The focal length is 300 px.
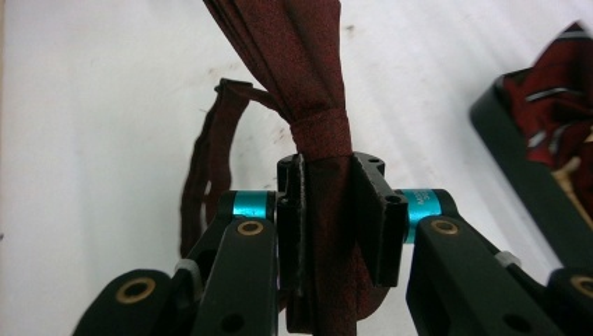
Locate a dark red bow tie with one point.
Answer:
(308,77)

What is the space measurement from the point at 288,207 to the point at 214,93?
16.2 cm

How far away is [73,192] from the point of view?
185 millimetres

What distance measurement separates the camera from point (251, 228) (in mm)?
72

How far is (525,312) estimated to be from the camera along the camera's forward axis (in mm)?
48

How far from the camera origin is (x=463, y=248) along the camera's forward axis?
2.47 inches

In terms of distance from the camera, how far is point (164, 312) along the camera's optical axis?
5.1 cm

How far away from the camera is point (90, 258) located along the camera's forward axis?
0.171m

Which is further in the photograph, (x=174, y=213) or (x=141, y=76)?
(x=141, y=76)

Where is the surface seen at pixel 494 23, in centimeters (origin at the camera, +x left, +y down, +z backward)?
(-17.7, -12.9, -26.8)

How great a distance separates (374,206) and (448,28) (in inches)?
9.77

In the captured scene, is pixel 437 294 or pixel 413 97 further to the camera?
pixel 413 97

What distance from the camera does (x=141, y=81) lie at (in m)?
0.219

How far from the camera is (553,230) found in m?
0.185

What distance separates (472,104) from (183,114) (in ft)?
0.701

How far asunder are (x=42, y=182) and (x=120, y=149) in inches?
1.92

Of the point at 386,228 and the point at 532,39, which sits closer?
the point at 386,228

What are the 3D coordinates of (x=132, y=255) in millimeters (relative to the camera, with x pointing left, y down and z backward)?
(94, 50, -173)
